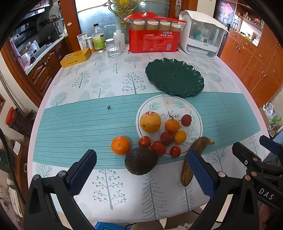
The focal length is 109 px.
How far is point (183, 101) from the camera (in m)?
0.347
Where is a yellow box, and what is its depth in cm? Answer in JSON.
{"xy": [75, 57], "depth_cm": 46.5}
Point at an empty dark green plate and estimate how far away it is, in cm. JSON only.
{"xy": [174, 79], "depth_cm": 39.3}
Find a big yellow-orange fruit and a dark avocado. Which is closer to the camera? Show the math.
Big yellow-orange fruit: pixel (150, 122), depth: about 25.1 cm
Dark avocado: pixel (141, 163), depth: about 19.7 cm
Compare the depths: 19.7 < 25.1
Closer: dark avocado
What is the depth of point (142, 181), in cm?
22.7
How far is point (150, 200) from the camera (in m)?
0.203
